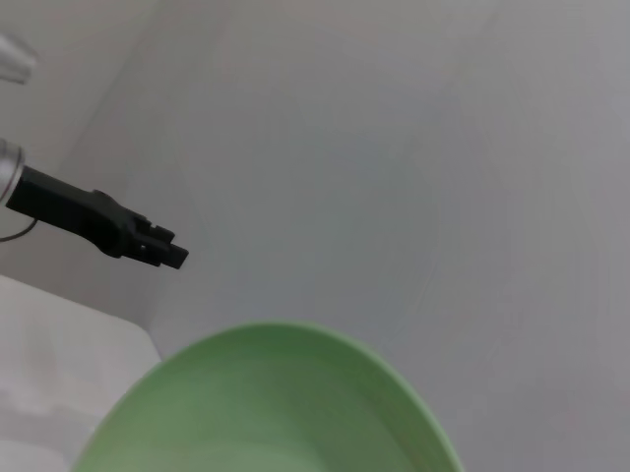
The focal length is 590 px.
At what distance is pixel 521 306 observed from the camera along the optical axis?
0.538 metres

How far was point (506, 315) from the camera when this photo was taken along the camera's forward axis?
0.544 meters

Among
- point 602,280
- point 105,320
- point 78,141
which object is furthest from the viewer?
point 78,141

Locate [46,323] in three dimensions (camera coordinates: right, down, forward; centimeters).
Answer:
(-35.8, 11.2, 78.3)

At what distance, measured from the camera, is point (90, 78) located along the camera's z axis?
127.7cm

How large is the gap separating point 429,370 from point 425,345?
25mm

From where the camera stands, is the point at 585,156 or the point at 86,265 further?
the point at 86,265

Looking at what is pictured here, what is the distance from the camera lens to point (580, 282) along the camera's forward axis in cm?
50.9

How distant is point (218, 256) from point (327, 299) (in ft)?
0.788

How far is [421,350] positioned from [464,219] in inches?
5.47

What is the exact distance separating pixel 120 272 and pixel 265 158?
37.5 cm

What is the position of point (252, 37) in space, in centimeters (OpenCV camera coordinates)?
(-11.5, -33.2, 99.5)

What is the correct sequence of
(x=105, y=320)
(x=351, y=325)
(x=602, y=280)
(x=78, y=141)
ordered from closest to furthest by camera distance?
(x=602, y=280) → (x=351, y=325) → (x=105, y=320) → (x=78, y=141)

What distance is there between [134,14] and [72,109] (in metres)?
0.243

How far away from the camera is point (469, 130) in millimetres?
640

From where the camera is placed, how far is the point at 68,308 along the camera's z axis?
33.64 inches

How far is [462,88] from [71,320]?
23.51 inches

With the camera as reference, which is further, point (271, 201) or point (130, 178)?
point (130, 178)

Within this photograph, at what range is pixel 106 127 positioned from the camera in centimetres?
128.8

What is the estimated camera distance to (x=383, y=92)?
29.42 inches

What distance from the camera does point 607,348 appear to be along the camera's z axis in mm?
478

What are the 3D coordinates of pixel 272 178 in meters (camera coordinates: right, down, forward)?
(-0.070, -0.084, 0.844)

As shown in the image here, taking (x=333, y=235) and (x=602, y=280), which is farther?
(x=333, y=235)
